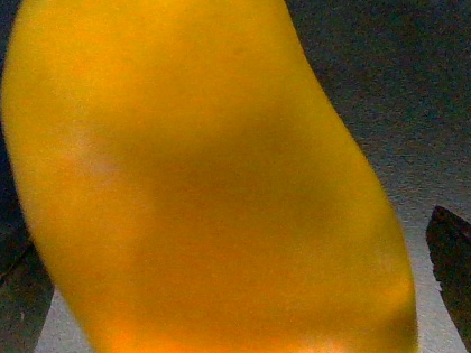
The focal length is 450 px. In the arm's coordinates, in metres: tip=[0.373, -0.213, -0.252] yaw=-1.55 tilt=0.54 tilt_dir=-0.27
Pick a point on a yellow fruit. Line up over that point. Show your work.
Yellow fruit: at (214, 228)
Where the gripper would land: (234, 218)
Gap right in the picture ≈ -0.011 m
Gap up in the picture ≈ 0.006 m, after correcting for the viewing angle (in raw pixels, the point is below the landing spot)
Picture right, in the arm's axes = (cos(yaw), sin(yaw)) = (cos(-1.55), sin(-1.55)) = (0.021, -1.000)
Picture up, in the arm's axes = (-sin(yaw), cos(yaw)) = (1.000, 0.021)
Move = gap right × picture right + gap up × picture up = -0.011 × (0.021, -1.000) + 0.006 × (1.000, 0.021) = (0.006, 0.011) m
New position = tip + move = (0.373, -0.213) + (0.006, 0.011) = (0.379, -0.202) m
Length of the move = √(0.006² + 0.011²) = 0.013 m
Already lined up (within 0.02 m)? 0.013 < 0.02, so yes
